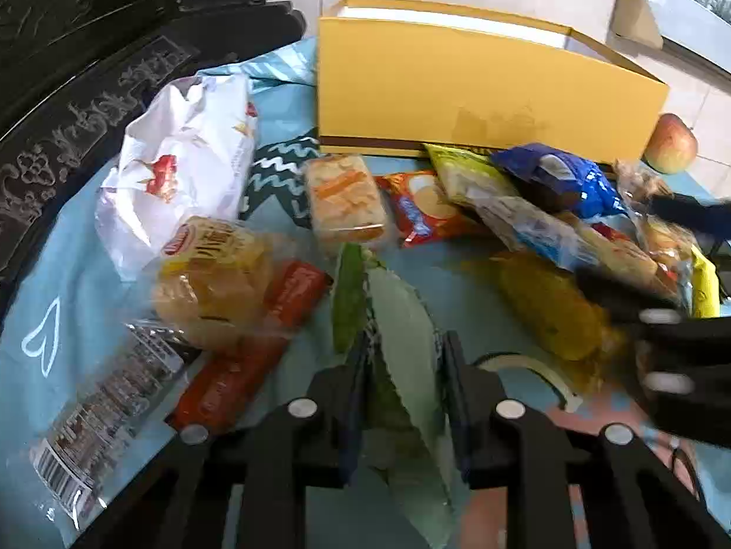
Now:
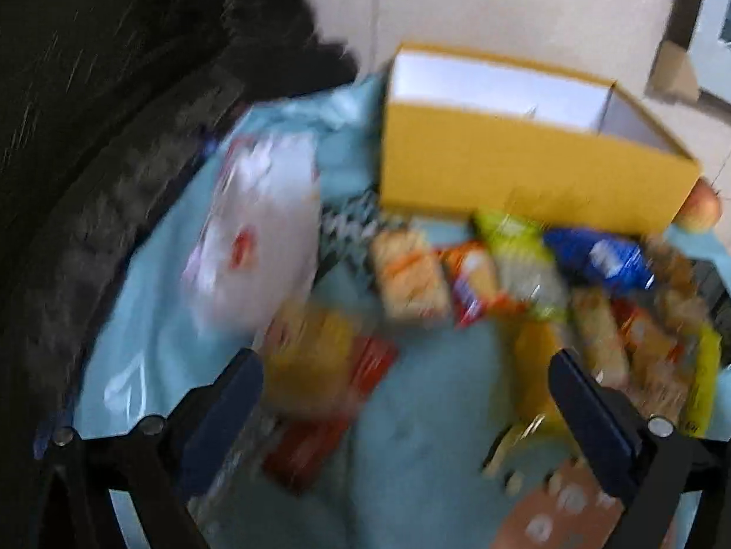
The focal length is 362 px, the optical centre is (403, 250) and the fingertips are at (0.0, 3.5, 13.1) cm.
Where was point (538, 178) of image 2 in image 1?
[488, 99]
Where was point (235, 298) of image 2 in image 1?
[154, 226]
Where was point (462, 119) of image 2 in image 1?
[401, 30]
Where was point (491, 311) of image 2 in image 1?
[442, 230]
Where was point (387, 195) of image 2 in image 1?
[325, 127]
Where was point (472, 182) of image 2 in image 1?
[416, 107]
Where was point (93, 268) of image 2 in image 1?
[23, 205]
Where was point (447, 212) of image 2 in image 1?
[394, 148]
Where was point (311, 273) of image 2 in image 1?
[236, 198]
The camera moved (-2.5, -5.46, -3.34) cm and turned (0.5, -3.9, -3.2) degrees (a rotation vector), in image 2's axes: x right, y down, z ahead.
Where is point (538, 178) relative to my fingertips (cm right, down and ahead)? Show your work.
Match in image 1: (488, 99)
Lens distortion: too large to triangulate
Depth ≈ 29.8 cm
Right of the camera ≈ 11.9 cm
Down from the camera ≈ -6.3 cm
From the fingertips = (right, down, depth) - fingertips = (11.9, -6.3, 29.8) - (0.0, 3.5, 13.1) = (11.9, -9.8, 16.7) cm
Would the fingertips close on that exact spot? no
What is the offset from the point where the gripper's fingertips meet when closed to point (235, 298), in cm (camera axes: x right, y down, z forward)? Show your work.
Match in image 1: (154, 226)
Lens distortion: too large to triangulate
Depth ≈ 22.4 cm
Right of the camera ≈ -11.3 cm
Down from the camera ≈ 3.3 cm
From the fingertips = (right, down, depth) - fingertips = (-11.3, 3.3, 22.4) - (0.0, 3.5, 13.1) = (-11.3, -0.2, 9.3) cm
Would the fingertips close on that exact spot? no
